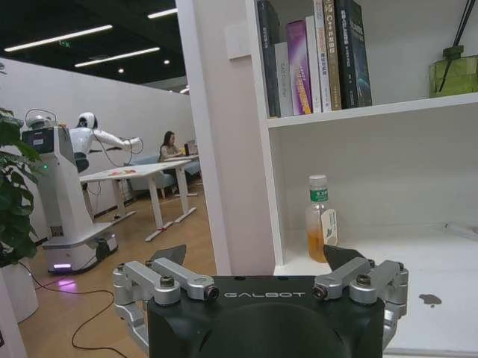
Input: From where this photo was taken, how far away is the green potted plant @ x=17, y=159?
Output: 193.0 centimeters
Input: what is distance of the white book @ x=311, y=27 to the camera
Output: 63.2 centimeters
